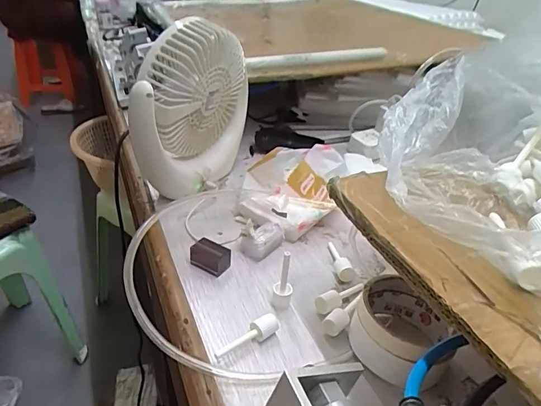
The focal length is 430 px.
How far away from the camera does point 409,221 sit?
12.61 inches

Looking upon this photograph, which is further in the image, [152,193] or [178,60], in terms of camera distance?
[152,193]

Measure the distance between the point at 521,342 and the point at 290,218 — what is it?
30.5cm

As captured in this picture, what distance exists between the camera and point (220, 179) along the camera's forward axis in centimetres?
60.8

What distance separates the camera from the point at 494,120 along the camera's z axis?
0.483m

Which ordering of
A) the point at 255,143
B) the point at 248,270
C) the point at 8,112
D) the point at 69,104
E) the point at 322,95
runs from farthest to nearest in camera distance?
1. the point at 69,104
2. the point at 8,112
3. the point at 322,95
4. the point at 255,143
5. the point at 248,270

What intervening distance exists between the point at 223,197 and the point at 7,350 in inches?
46.75

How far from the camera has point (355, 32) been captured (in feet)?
3.881

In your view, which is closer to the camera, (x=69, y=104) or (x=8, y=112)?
(x=8, y=112)

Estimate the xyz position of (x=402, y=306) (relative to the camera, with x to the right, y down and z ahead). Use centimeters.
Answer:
(12.9, 10.0, 41.9)

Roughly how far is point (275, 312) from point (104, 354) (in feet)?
3.253

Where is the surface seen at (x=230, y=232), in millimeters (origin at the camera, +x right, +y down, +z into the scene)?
(-49, 36, 530)

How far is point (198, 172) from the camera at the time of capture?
568mm

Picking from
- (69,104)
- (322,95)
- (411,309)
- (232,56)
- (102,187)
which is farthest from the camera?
(69,104)

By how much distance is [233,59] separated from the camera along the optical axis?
1.784ft

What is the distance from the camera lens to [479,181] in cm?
33.9

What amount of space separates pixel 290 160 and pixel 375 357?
29.1 cm

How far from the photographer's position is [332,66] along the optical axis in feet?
2.310

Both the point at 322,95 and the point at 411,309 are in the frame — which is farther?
the point at 322,95

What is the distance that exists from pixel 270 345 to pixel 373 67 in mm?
548

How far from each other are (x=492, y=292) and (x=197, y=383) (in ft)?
0.752

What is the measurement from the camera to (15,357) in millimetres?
1340

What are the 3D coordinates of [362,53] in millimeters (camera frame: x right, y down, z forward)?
(154, -250, 719)
